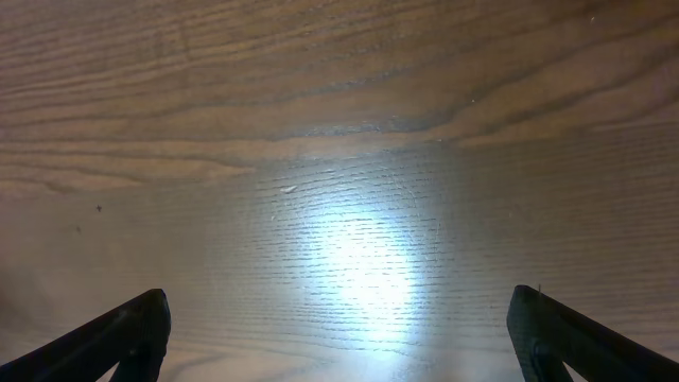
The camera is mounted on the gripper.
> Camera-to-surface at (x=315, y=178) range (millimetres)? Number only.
247
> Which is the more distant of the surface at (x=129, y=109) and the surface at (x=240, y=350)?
surface at (x=240, y=350)
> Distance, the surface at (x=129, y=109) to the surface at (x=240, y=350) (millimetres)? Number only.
233
